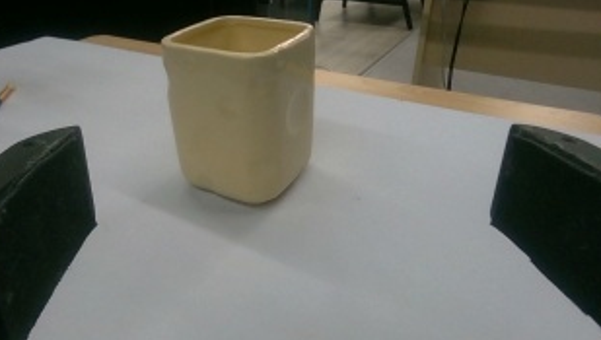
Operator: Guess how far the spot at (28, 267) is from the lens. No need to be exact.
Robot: 0.07 m.
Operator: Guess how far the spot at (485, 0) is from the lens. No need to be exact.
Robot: 1.43 m.
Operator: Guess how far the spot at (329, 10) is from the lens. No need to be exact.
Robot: 3.95 m.
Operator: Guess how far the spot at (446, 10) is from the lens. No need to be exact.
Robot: 1.49 m.
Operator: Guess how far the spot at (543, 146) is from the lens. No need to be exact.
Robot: 0.08 m.
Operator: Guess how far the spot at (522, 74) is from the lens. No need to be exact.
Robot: 1.50 m.
